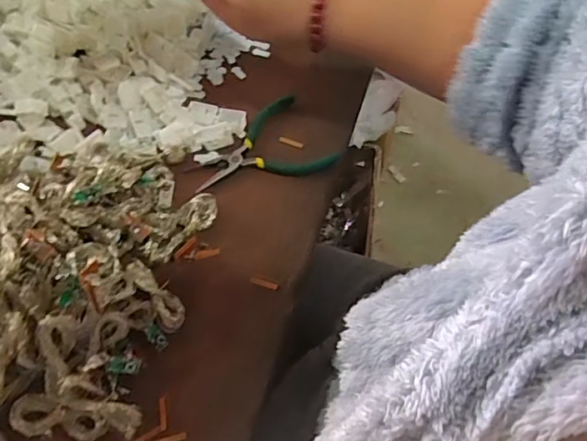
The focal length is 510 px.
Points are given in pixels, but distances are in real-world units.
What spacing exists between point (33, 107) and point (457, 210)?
42.27 inches

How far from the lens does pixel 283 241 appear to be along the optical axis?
411mm

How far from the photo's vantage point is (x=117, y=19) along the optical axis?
1.642 feet

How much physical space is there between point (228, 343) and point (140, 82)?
255mm

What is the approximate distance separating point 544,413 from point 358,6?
299 millimetres

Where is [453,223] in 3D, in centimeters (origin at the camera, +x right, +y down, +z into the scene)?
(40.2, 0.7, 128.5)

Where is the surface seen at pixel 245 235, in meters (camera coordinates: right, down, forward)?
(-0.039, 0.012, 0.413)

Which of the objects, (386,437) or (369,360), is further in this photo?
(369,360)

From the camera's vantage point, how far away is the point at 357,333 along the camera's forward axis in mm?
295

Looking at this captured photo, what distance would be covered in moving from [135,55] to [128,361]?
0.297 meters

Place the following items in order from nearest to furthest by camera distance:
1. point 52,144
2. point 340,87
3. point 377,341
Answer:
point 377,341
point 52,144
point 340,87

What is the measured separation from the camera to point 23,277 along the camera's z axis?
0.343m

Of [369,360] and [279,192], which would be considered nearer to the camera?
[369,360]

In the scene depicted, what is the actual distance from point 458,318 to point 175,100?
1.192ft

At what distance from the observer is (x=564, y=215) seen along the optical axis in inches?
6.19

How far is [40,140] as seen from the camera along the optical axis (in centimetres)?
44.6

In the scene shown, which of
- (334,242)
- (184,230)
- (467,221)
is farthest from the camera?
(467,221)

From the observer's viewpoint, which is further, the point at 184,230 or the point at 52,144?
the point at 52,144

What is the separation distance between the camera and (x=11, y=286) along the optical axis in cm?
33.8

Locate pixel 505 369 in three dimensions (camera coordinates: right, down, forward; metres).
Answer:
(0.079, 0.055, 0.189)

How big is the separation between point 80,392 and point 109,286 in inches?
2.92

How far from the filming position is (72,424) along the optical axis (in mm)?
332

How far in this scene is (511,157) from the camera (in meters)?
0.381
